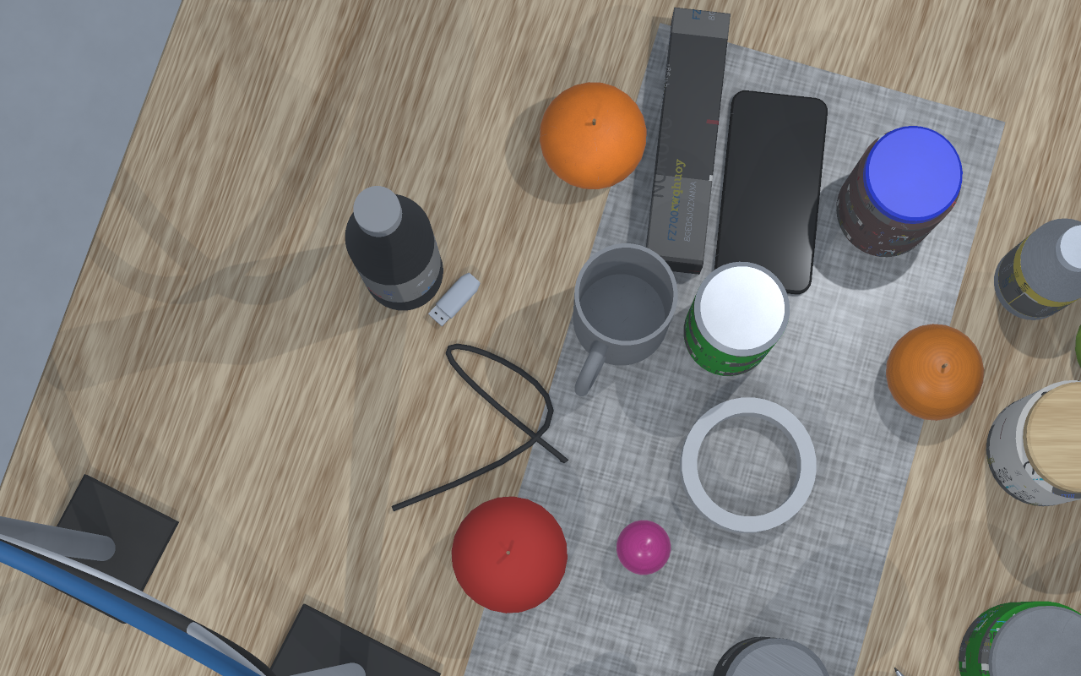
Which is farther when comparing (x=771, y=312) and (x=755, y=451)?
(x=755, y=451)

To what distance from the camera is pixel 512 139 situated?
1.520 meters

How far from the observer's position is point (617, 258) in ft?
4.698

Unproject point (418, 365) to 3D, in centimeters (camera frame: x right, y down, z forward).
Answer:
(-9.1, 2.1, 149.6)

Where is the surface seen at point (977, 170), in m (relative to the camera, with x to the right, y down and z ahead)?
(0.331, -0.127, 1.513)

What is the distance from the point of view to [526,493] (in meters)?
1.481

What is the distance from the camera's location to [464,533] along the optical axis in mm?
1417

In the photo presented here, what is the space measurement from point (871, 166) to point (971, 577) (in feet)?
1.054

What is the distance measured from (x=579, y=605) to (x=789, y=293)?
28.0 centimetres

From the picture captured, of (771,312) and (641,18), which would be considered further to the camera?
(641,18)

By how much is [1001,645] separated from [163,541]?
0.602 m

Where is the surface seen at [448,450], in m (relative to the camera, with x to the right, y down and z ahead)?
(-0.069, 0.084, 1.487)

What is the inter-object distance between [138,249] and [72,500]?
195mm

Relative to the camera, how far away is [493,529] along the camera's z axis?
140.4 cm

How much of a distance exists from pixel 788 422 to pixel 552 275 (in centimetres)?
20.8

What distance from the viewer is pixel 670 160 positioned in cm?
147.7

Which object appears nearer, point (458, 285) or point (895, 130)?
point (895, 130)

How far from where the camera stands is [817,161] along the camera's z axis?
4.942ft

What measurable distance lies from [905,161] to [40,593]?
0.700 metres

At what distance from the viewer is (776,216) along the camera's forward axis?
4.924ft

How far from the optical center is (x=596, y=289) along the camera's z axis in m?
1.498
